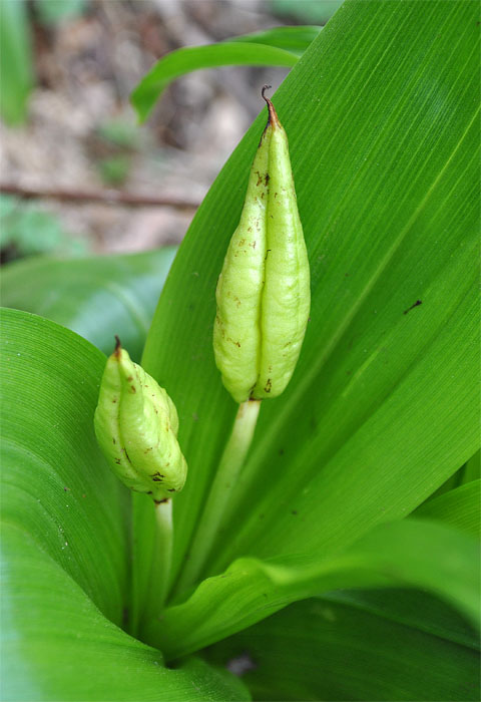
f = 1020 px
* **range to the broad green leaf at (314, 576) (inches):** 5.8
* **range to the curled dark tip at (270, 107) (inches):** 6.5
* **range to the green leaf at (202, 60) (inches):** 9.4
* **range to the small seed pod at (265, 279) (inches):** 6.9
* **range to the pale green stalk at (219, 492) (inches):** 8.1
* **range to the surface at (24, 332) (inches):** 7.1
